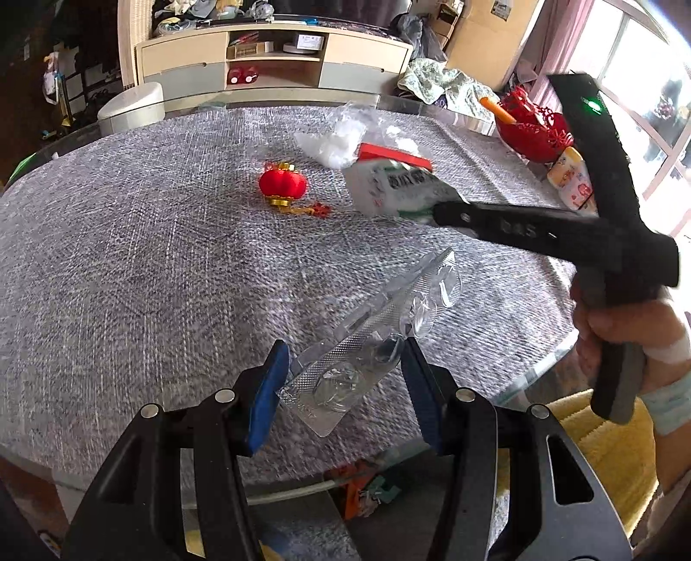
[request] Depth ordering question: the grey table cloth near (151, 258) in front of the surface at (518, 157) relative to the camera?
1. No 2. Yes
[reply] 2. Yes
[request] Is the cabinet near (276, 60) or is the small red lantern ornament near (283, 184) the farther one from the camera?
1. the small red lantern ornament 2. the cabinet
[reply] 2. the cabinet
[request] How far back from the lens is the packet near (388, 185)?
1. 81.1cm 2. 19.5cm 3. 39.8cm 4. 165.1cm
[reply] 2. 19.5cm
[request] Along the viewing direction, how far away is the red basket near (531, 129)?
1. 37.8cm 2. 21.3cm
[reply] 1. 37.8cm
